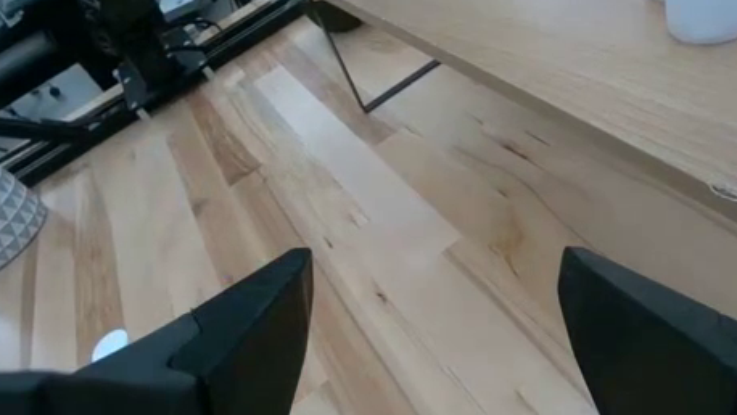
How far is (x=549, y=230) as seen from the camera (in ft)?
1.147

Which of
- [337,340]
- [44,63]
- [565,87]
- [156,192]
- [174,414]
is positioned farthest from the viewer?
[44,63]

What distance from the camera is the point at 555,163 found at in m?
0.388

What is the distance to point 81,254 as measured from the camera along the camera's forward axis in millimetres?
563

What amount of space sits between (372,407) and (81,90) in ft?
3.574

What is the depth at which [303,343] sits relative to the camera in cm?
9.8

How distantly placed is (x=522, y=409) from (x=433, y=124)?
27.0cm

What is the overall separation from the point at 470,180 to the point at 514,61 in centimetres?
17.6

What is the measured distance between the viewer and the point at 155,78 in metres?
0.737

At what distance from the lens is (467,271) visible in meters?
0.356

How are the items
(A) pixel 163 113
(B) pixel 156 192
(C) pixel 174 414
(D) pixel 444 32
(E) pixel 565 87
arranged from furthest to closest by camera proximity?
(A) pixel 163 113, (B) pixel 156 192, (D) pixel 444 32, (E) pixel 565 87, (C) pixel 174 414

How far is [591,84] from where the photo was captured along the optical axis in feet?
0.690

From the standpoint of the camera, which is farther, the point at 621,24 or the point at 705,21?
the point at 621,24

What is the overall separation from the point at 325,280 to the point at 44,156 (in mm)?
549

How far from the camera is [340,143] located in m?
0.514

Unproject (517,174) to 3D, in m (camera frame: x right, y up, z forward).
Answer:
(0.114, 0.025, 0.395)

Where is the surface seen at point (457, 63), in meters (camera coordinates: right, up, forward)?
(0.047, 0.075, 0.268)

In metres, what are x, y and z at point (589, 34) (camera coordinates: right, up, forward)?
(0.102, 0.080, 0.232)

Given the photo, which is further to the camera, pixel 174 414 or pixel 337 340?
pixel 337 340

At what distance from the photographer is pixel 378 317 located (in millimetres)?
358

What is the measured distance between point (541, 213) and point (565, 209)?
16mm

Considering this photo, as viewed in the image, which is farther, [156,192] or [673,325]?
[156,192]

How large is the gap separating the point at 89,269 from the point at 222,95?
27.7cm
